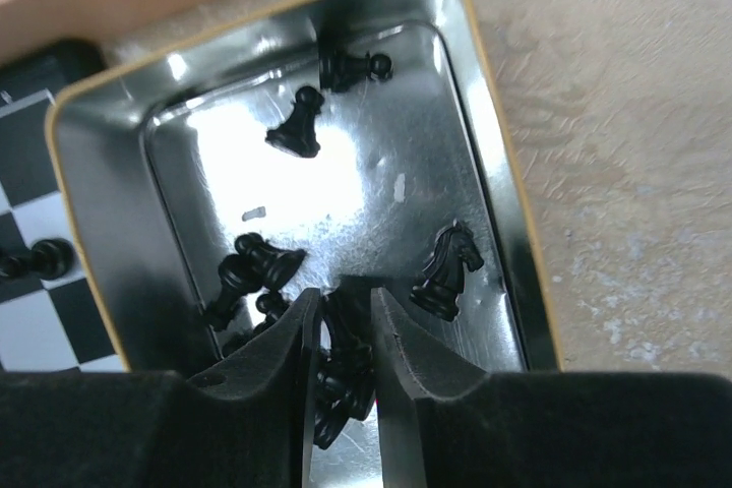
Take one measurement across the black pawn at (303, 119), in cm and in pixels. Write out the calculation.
Actual size ≈ 2.3 cm
Edges: (288, 151), (318, 91)
Size in the image = √((318 - 288)² + (151 - 91)²) = 67 px
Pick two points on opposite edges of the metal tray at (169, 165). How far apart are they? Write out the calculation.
Actual size ≈ 11.7 cm
Edges: (84, 259), (511, 167)
Size in the image = √((511 - 84)² + (259 - 167)²) = 437 px
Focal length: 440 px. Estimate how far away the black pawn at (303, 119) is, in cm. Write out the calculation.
Distance from the camera = focal length · actual size / size in the image = 440 · 2.3 / 67 = 15.1 cm
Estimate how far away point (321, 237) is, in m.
0.162
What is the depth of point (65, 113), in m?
0.119
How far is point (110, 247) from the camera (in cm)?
13.3
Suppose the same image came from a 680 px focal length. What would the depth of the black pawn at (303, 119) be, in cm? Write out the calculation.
Distance from the camera = focal length · actual size / size in the image = 680 · 2.3 / 67 = 23.3 cm
